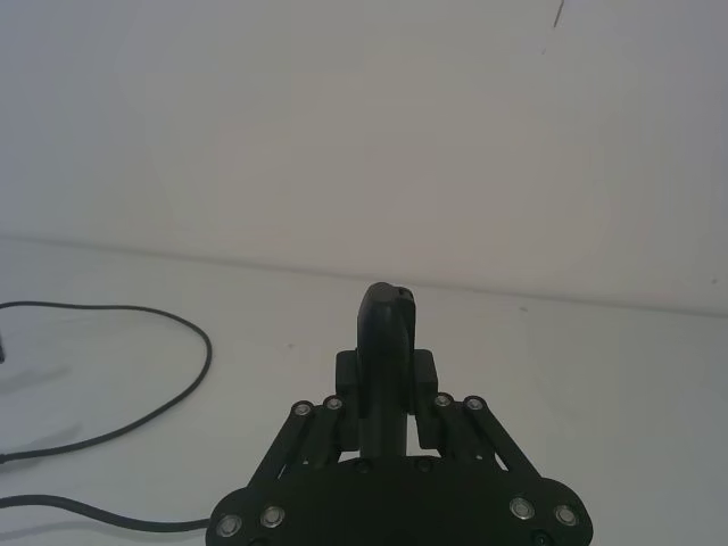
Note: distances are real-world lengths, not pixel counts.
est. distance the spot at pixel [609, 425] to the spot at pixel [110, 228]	68.2 cm
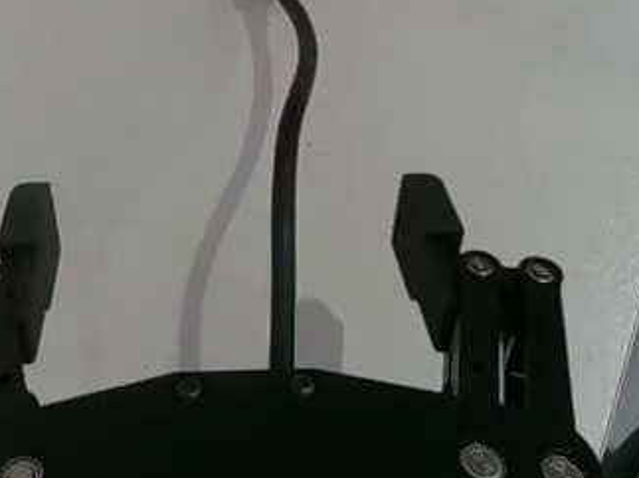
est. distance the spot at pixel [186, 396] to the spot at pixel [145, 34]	19.0 cm
